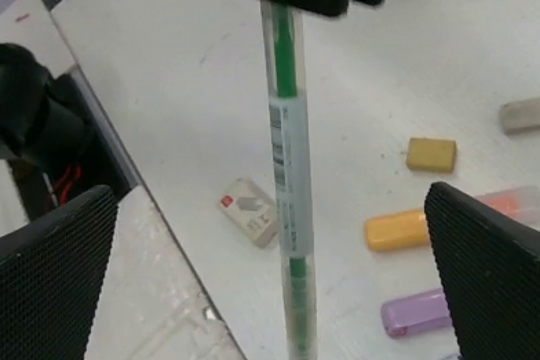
[request] Which direction should the orange highlighter at (394, 231) be nudged, left or right, to bring it sideways toward the pale eraser at (244, 203) in the picture?
[reply] left
[request] In the horizontal range covered by the beige eraser at (431, 155) and the pale eraser at (244, 203), is the beige eraser at (431, 155) at the left or right end?
[reply] right
[request] Which of the orange highlighter at (394, 231) or the beige eraser at (431, 155) leaves more empty space between itself and the bottom of the image?
[reply] the beige eraser
